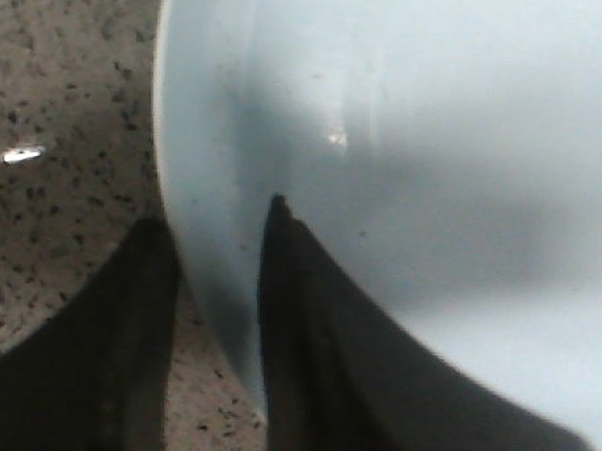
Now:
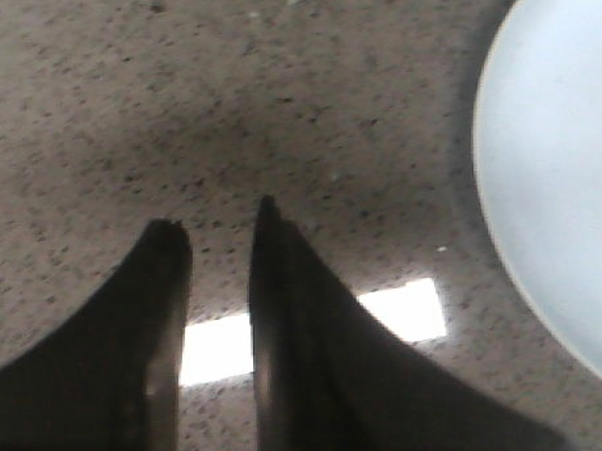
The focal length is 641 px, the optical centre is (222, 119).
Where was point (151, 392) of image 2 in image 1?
on the gripper
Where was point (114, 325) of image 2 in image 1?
on the gripper
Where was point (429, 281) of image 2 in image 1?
out of view
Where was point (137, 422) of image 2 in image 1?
on the gripper
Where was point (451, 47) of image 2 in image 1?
out of view
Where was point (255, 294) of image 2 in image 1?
on the gripper
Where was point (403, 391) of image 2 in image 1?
on the gripper
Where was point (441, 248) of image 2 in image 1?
out of view
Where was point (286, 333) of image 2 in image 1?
on the gripper
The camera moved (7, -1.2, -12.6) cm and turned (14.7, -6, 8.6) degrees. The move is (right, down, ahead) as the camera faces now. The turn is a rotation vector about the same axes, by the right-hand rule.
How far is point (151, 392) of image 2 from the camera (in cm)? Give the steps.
Match in image 1: it moves with the camera, so can't triangulate
Depth ≈ 7.5 cm
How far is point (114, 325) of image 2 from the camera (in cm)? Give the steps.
Match in image 1: it moves with the camera, so can't triangulate
Depth ≈ 8.0 cm
